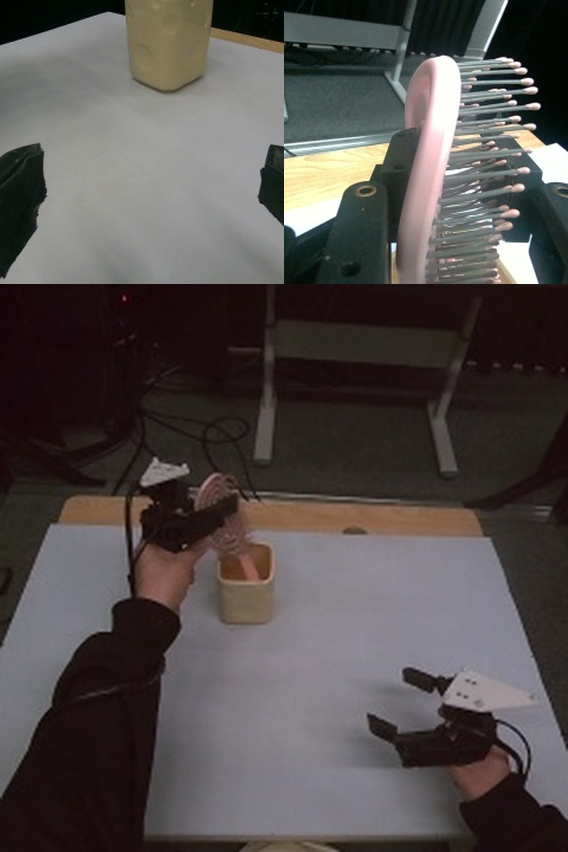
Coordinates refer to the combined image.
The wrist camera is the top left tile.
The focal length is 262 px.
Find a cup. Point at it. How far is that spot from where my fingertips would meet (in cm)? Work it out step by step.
Where the fingertips would meet: at (145, 158), depth ≈ 11.2 cm
Cup: at (168, 41), depth ≈ 27.8 cm
Forward = object depth − fingertip depth = 27.8 − 11.2 = 16.6 cm
Right of the fingertips ≈ 3.7 cm
Down from the fingertips ≈ -11.6 cm
Straight-line distance = √(forward² + right² + down²) = √(16.6² + 3.7² + (-11.6)²) = 20.6 cm
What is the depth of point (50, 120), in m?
0.304
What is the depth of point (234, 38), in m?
0.493
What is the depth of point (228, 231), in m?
0.179
